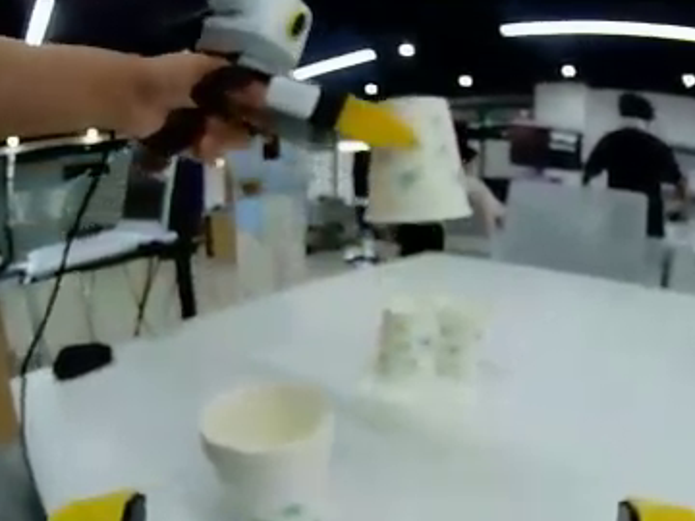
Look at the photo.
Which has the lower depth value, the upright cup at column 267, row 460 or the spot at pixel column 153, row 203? the upright cup at column 267, row 460
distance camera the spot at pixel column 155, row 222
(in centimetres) around 66.3 centimetres
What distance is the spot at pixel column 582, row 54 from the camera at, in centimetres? around 402.9 centimetres
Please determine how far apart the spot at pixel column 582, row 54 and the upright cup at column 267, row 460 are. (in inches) around 218.0 inches
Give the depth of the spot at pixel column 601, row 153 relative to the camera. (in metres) around 1.996 metres
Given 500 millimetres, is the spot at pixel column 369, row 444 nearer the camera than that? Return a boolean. true
